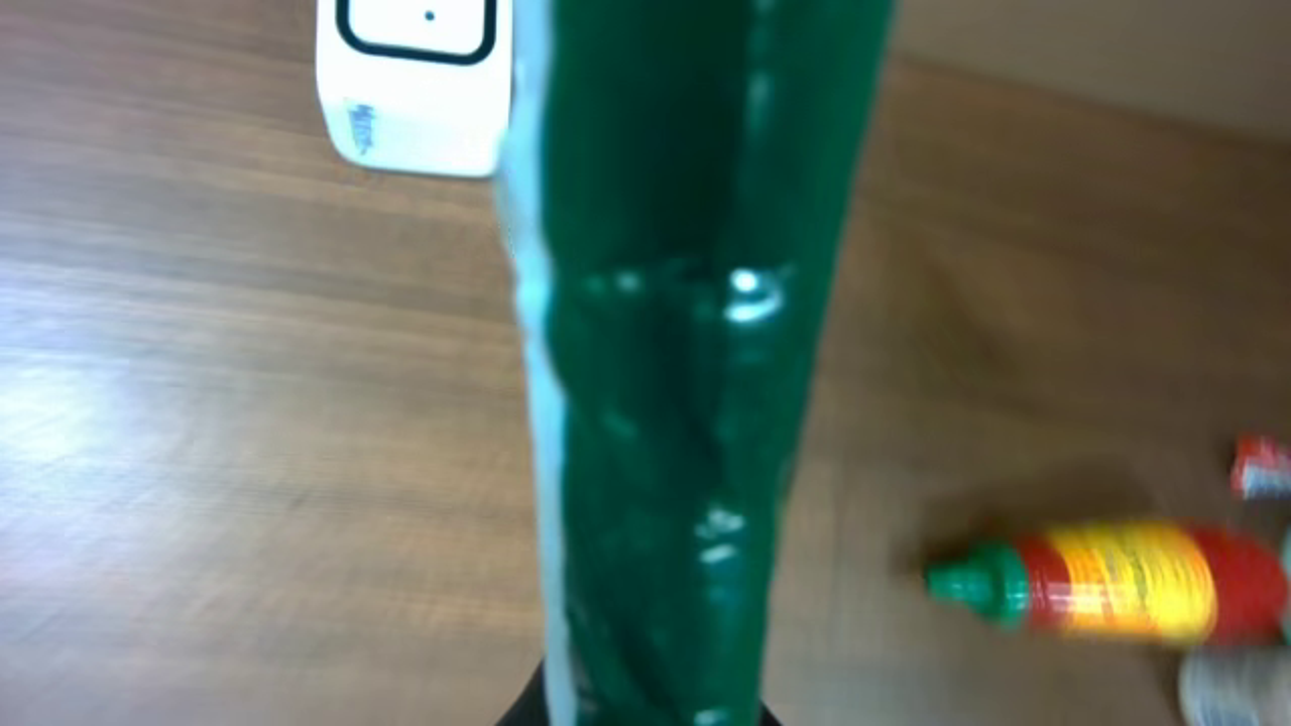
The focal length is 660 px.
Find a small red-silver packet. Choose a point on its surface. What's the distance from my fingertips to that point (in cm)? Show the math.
Where the fingertips would meet: pixel (637, 602), depth ≈ 9.5 cm
Small red-silver packet: pixel (1261, 462), depth ≈ 42.0 cm
Ahead = object depth - fingertip depth = 42.0 - 9.5 = 32.5 cm
Right of the fingertips ≈ 40.4 cm
Down from the fingertips ≈ 3.1 cm
Distance = sqrt(ahead^2 + right^2 + down^2) = sqrt(32.5^2 + 40.4^2 + 3.1^2) = 51.9 cm
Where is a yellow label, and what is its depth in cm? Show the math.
Location: (1136, 563)
Edge pixels: (1071, 588), (1212, 578)
Span in pixels = sqrt((1212 - 1071)^2 + (588 - 578)^2) = 141 px
Physical span ≈ 7.2 cm
Distance from the camera = focal length * physical span / span in pixels = 660 * 7.2 / 141 = 33.7 cm
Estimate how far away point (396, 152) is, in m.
0.340
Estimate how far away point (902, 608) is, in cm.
35.0
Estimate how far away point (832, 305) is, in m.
0.391
